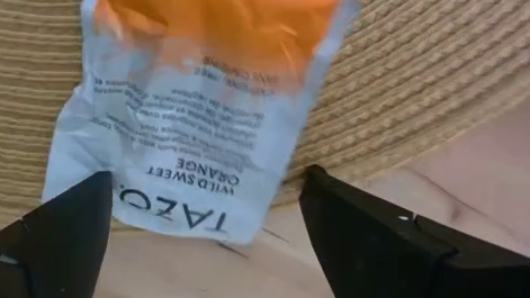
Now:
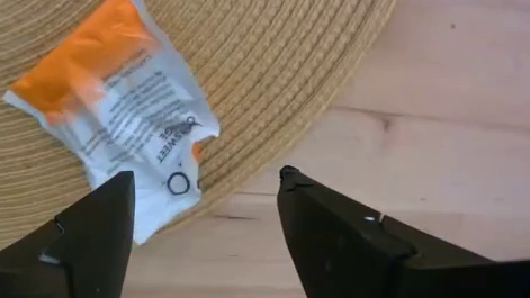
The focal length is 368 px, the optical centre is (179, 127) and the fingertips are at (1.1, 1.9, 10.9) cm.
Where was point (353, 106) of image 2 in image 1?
[431, 178]
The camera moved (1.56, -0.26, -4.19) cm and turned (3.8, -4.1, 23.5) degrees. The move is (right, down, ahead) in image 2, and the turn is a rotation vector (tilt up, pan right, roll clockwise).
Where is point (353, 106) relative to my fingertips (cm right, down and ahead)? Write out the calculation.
Same point in image 1: (431, 178)
Lens distortion: small
With the camera's turn undone = (431, 178) rotated by (-3.8, 4.1, -23.5) degrees = (476, 89)
Parallax in x = 476 − 353 = 123 px
Pixels from centre = 476 − 179 = 297 px
Depth = (focal length × move right − pixels from centre × move ahead) / parallax = (368 × 1.56 − 297 × (-4.19)) / 123 = (574.08 − (-1244.43)) / 123 = 1818.51 / 123 = 14.8 cm
Right of the camera = (x − centre x) × depth / focal length = (353 − 179) × 14.8 / 368 = 7.0 cm
Down from the camera = (y − centre y) × depth / focal length = (106 − 127) × 14.8 / 368 = -0.8 cm
Offset = (right, down, depth) − fingertips = (7.0, -0.8, 14.8) − (1.1, 1.9, 10.9) = (5.9, -2.7, 3.9) cm
Between the fingers? no
